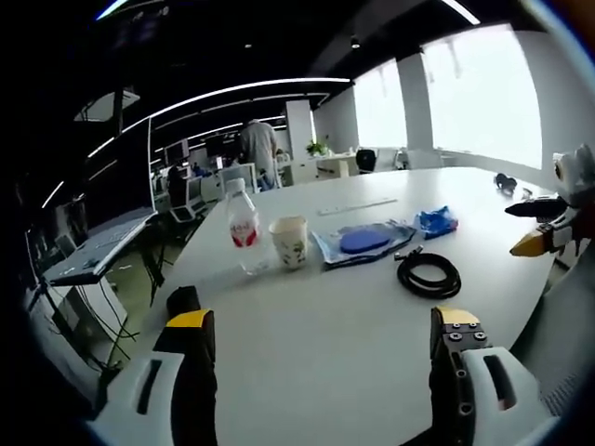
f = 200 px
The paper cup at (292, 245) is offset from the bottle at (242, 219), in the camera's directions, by 0.081 m to the right, 0.046 m down and 0.023 m forward.
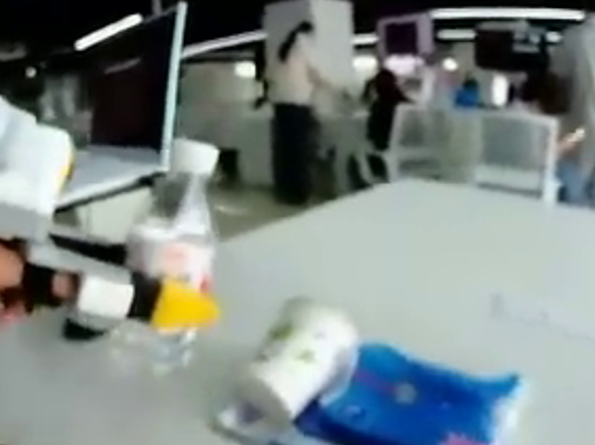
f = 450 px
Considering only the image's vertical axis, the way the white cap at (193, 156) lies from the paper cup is up.
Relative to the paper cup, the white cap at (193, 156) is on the left in the image.
